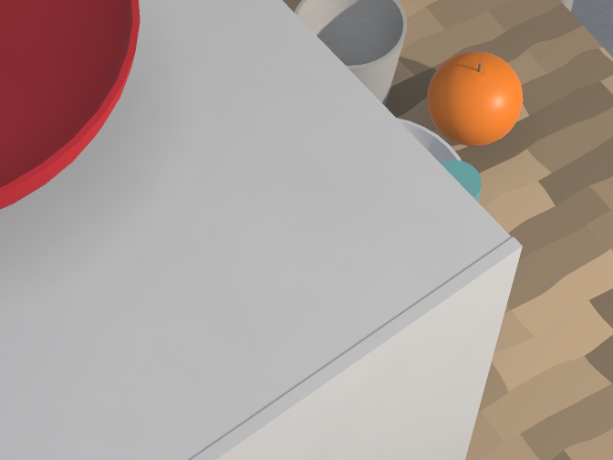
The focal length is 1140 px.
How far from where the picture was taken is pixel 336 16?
94.9 centimetres

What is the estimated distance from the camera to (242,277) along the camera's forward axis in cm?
46.0

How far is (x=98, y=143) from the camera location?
0.496 meters

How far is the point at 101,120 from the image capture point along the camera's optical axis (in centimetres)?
44.3

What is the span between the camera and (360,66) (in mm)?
880

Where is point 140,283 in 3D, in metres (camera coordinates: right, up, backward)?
(-0.067, -0.022, -0.460)

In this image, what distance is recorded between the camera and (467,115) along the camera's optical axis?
90.5cm

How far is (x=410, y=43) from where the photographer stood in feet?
3.338

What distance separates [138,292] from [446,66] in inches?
20.61

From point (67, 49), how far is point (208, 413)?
18.4 centimetres

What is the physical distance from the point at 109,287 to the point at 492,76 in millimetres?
521

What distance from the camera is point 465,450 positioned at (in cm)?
66.6

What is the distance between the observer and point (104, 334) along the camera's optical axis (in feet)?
1.472

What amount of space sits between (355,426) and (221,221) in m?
0.109

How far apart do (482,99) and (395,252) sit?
1.515 feet

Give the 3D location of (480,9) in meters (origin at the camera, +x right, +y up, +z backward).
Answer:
(0.159, 0.202, -1.036)

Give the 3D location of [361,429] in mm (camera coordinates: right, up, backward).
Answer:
(25, -89, -507)
